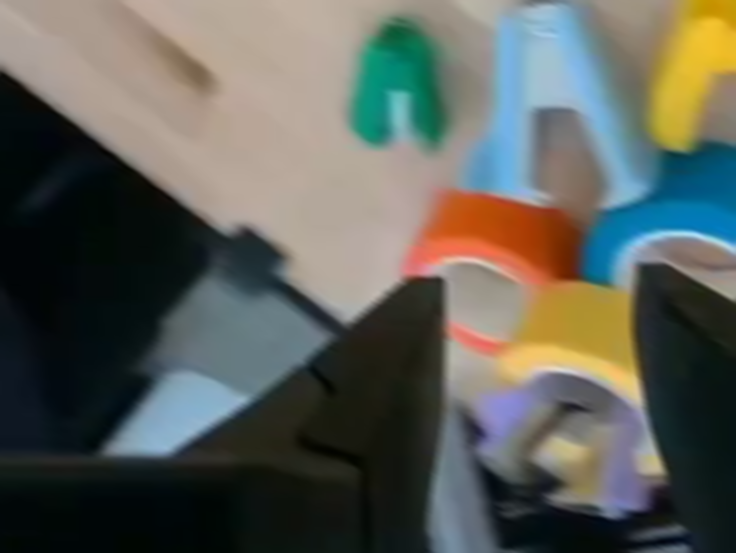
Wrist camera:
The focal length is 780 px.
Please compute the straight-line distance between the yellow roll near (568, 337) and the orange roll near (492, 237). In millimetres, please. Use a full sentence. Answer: distance from the yellow roll near (568, 337) to the orange roll near (492, 237) is roughly 40 millimeters
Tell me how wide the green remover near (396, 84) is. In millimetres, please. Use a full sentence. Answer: The estimated width of the green remover near (396, 84) is 25 millimeters.
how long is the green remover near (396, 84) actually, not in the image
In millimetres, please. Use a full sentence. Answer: The physical length of the green remover near (396, 84) comes to roughly 36 millimeters.
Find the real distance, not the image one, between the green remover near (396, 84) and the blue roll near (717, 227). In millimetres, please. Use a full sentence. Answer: The straight-line distance between the green remover near (396, 84) and the blue roll near (717, 227) is 94 millimeters.
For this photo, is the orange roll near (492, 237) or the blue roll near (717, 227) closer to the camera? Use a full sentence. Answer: Between the orange roll near (492, 237) and the blue roll near (717, 227), the one closer to the camera is the blue roll.
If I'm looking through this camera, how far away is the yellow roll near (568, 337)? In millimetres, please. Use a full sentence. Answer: The distance from the camera to the yellow roll near (568, 337) is 214 millimeters.
